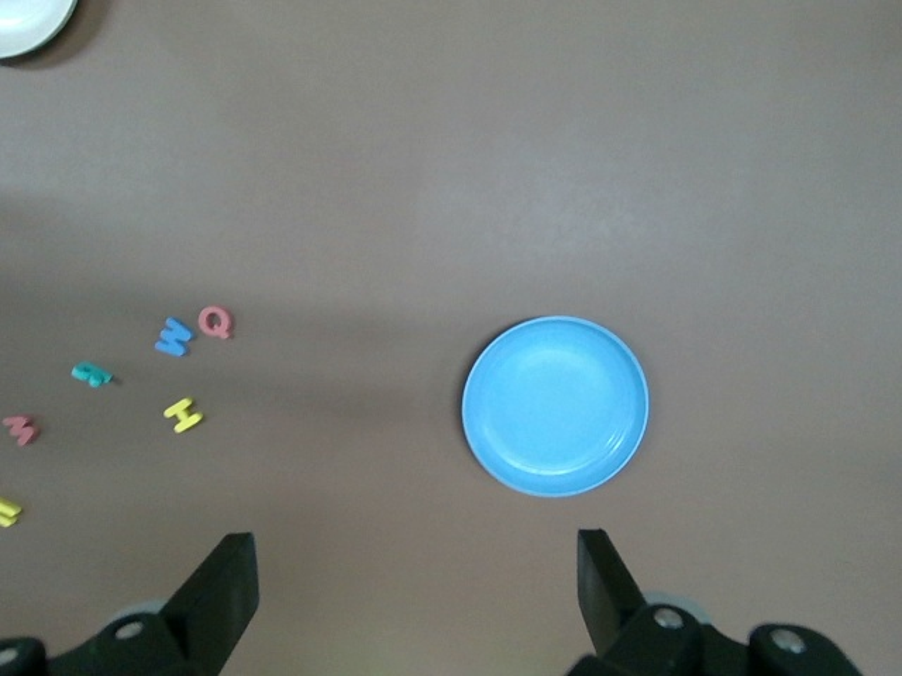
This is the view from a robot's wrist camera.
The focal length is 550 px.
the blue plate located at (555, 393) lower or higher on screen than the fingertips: higher
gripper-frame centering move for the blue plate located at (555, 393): 5.0 inches to the right, 1.9 inches down
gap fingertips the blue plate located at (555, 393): 17.6 inches
